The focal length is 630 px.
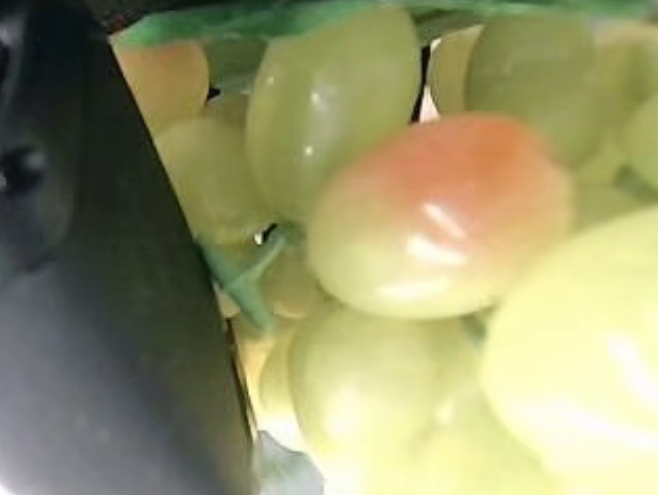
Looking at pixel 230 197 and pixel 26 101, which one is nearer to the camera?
pixel 26 101

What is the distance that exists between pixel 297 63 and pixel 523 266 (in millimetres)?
36

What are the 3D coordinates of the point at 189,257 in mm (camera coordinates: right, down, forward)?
(-18, 1, 79)

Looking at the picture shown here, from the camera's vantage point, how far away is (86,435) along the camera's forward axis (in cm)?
6.9

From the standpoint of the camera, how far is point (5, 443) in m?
0.067

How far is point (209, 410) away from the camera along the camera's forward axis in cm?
8.6

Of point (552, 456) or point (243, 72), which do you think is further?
point (243, 72)

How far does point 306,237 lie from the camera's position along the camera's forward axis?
0.081m

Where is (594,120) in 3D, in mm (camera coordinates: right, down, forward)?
(34, -17, 92)

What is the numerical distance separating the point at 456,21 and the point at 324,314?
1.75 inches

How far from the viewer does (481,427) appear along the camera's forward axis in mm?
80

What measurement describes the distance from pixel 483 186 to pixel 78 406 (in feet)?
0.159

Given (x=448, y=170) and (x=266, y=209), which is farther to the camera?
(x=266, y=209)

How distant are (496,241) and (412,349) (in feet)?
0.065

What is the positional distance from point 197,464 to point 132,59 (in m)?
0.057

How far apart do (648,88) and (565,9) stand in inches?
0.61

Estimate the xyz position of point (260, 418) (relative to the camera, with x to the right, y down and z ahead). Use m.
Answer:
(-0.012, 0.028, 0.105)

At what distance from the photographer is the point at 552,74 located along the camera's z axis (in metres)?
0.093

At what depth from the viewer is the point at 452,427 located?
82 millimetres

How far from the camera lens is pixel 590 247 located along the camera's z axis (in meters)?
0.068

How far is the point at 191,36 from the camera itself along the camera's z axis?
0.258 ft
